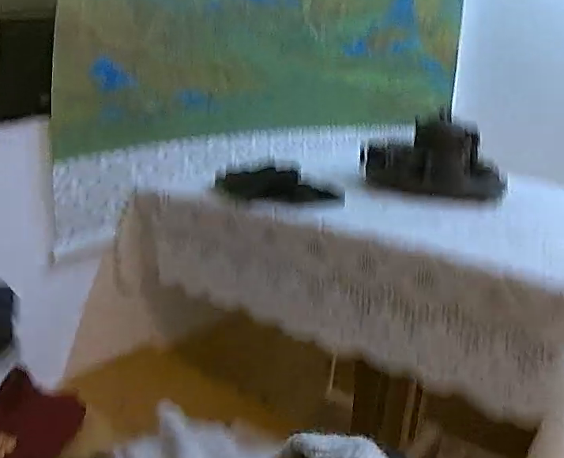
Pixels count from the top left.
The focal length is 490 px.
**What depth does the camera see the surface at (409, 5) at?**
Roughly 131.6 centimeters.

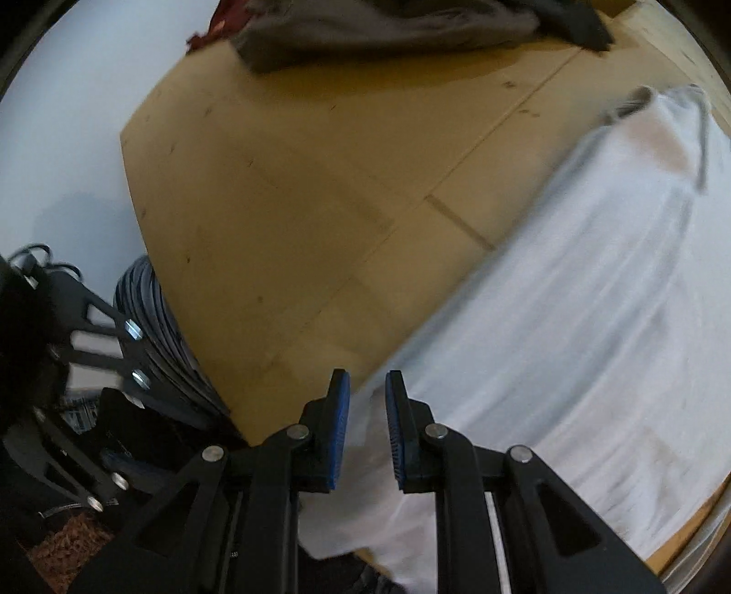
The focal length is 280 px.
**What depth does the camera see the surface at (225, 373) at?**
Roughly 16.5 centimeters.

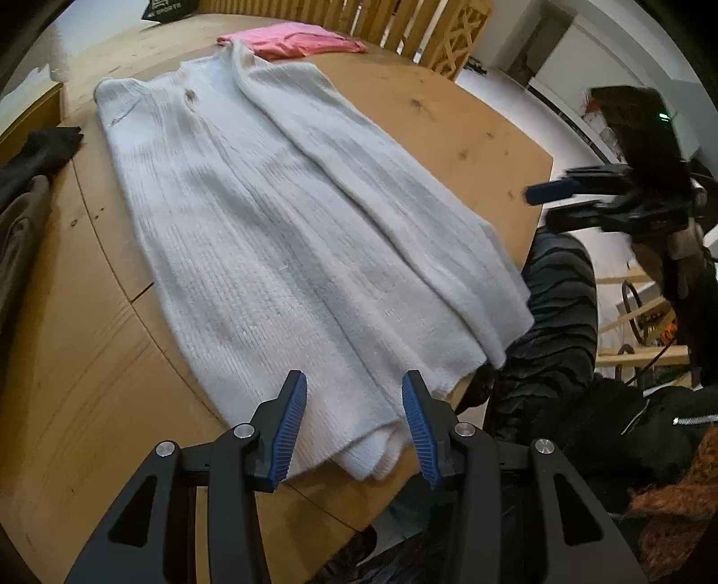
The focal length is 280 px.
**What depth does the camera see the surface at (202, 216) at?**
Roughly 14.8 centimeters.

